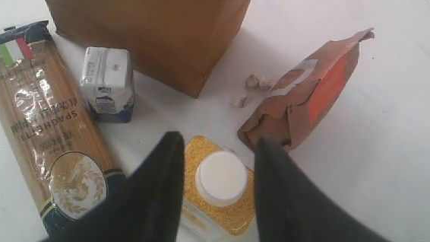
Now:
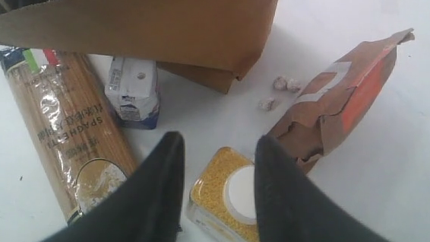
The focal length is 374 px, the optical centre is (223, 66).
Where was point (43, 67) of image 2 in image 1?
[18, 61]
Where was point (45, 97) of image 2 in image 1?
[19, 91]
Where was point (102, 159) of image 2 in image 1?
[76, 151]
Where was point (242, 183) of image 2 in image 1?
[215, 167]
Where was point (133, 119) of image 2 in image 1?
[108, 111]
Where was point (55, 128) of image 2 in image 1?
[29, 121]
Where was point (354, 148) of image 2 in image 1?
[321, 143]
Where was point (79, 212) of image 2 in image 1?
[52, 203]
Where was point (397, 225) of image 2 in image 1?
[360, 215]
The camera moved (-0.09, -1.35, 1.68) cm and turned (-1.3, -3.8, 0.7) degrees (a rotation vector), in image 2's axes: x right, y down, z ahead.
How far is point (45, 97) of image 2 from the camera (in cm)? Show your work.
Same point in image 1: (19, 91)
Lens distortion: small
Corrected for the turn = (19, 91) rotated by (1.3, 3.8, -0.7) degrees = (51, 84)
Shift in y = 84 - 97 = -13 px
Pixels from centre = 84 - 66 = 18 px
Depth = (focal length * move down - pixels from centre * move ahead) / shift = (374 * (-1.35) - 18 * 1.68) / (-13) = (-504.9 - 30.24) / (-13) = -535.14 / (-13) = 41.2 cm
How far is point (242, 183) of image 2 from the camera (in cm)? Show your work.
Same point in image 1: (215, 167)
Lens distortion: small
Corrected for the turn = (215, 167) rotated by (1.3, 3.8, -0.7) degrees = (241, 158)
Shift in y = 158 - 183 = -25 px
Pixels from centre = 158 - 66 = 92 px
Depth = (focal length * move down - pixels from centre * move ahead) / shift = (374 * (-1.35) - 92 * 1.68) / (-25) = (-504.9 - 154.56) / (-25) = -659.46 / (-25) = 26.4 cm
